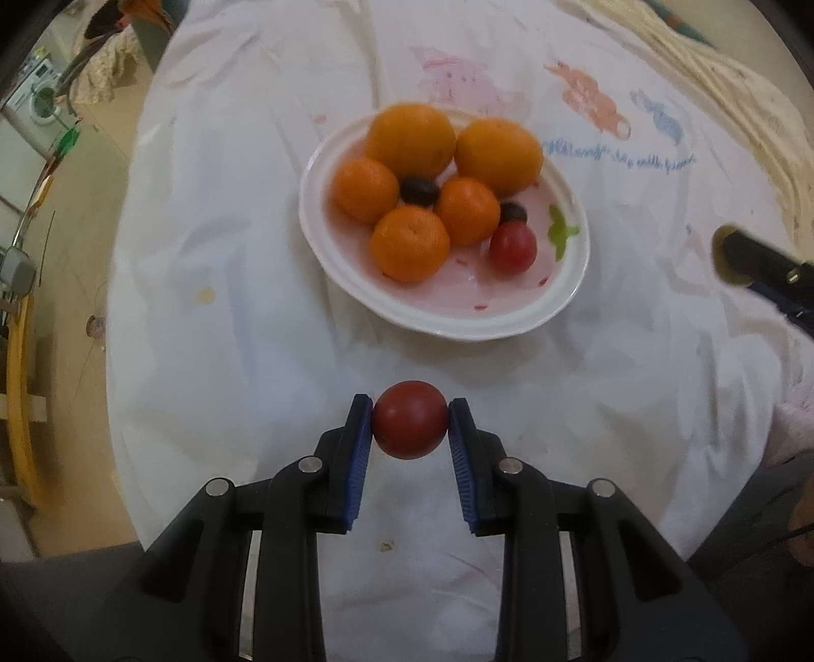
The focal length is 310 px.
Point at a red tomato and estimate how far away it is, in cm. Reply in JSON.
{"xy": [411, 419], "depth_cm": 11.0}
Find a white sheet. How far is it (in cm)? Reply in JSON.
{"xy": [229, 316], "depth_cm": 15.0}
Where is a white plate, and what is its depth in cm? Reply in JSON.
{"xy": [514, 326], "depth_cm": 16.4}
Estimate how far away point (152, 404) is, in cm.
13.0
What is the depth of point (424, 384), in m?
0.120
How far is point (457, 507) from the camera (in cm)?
14.9
